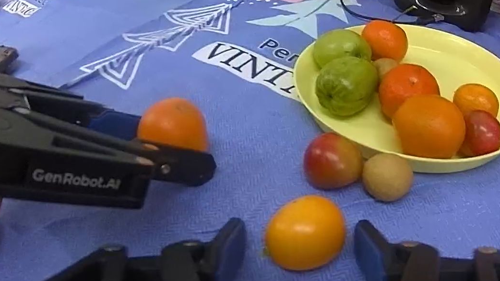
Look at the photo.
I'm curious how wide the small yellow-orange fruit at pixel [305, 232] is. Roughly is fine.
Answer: roughly 3 cm
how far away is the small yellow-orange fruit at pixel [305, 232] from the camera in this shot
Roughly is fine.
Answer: That's 13 cm.
